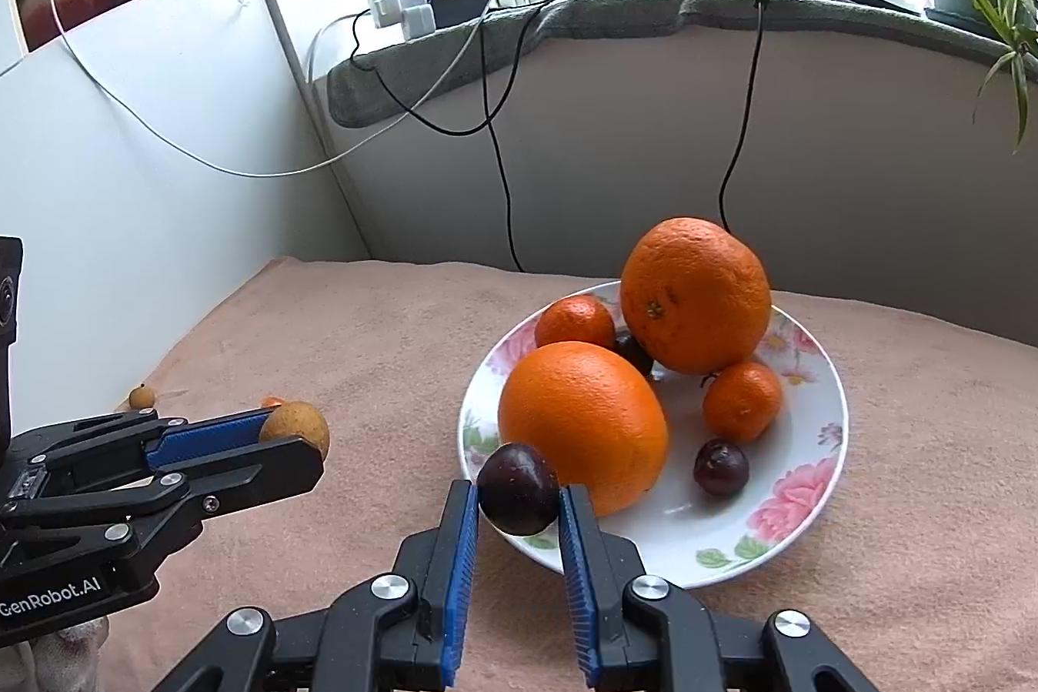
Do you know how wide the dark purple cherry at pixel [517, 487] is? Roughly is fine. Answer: 0.02 m
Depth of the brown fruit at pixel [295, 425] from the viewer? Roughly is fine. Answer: 0.15 m
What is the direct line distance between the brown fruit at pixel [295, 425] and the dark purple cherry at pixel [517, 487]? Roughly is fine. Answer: 0.08 m
